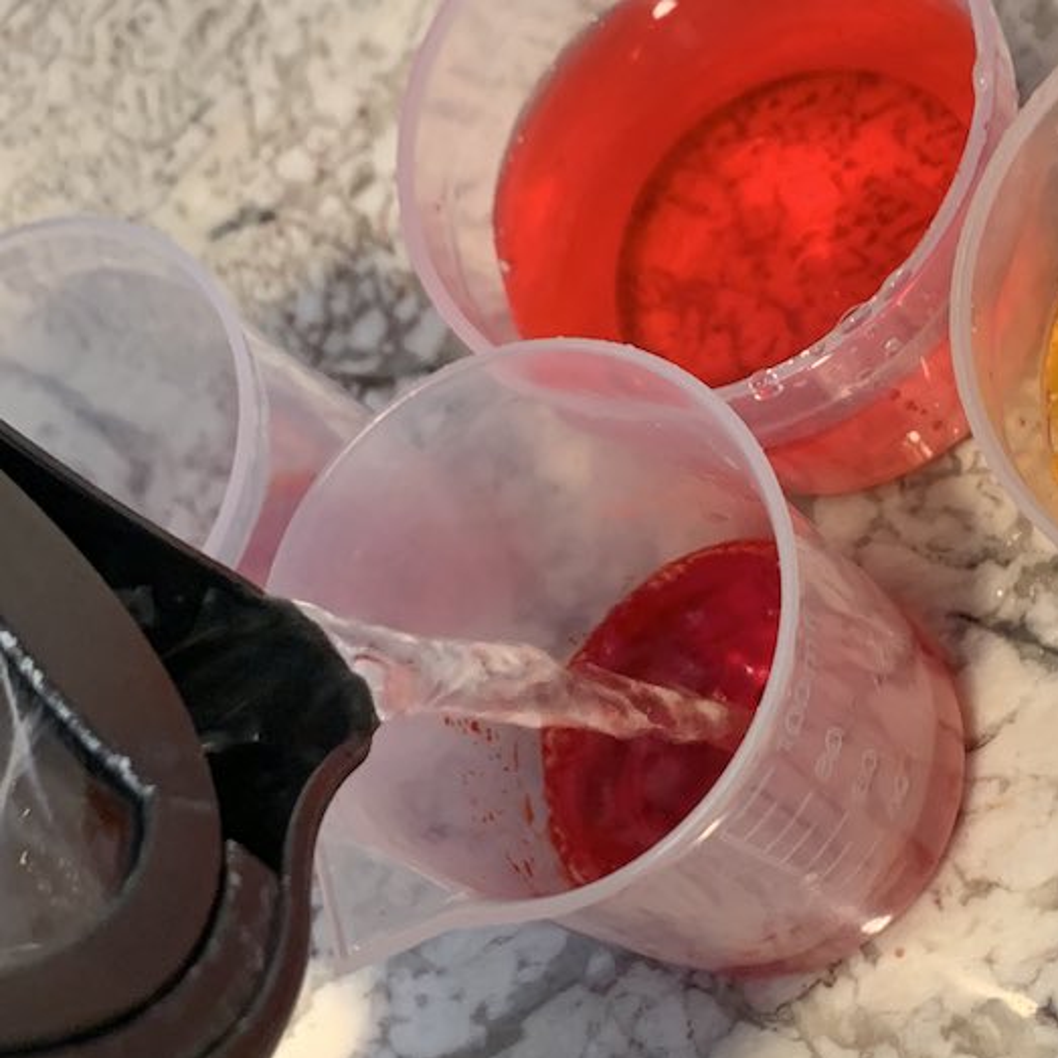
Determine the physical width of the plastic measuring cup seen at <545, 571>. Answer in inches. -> Something like 3.1in.
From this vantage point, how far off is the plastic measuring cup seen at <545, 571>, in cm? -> Estimated at 37.9cm.
